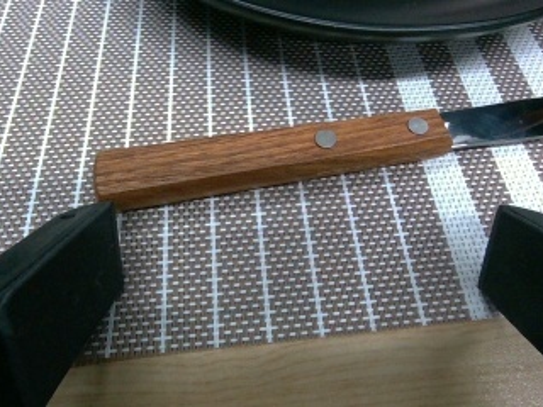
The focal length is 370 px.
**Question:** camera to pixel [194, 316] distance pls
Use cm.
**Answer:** 9.0 centimeters

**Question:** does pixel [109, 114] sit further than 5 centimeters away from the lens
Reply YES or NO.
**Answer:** YES

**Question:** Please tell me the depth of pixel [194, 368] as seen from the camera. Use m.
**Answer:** 0.085 meters

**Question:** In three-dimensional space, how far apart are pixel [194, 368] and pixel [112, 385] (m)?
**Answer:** 0.019 meters

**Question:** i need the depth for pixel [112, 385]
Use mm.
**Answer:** 84 millimeters

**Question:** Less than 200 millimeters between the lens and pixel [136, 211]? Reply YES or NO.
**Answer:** YES

